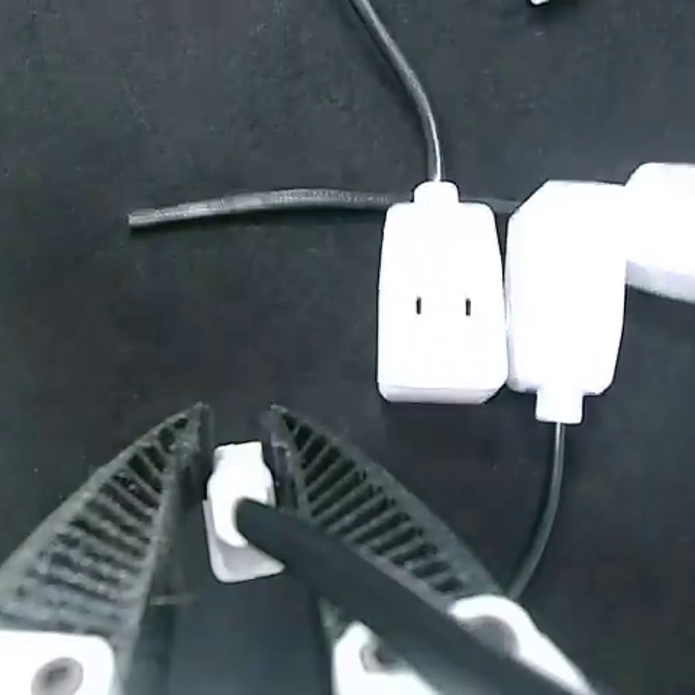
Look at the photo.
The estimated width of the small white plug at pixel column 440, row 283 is 30 mm.
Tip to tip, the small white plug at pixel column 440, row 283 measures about 59 mm.
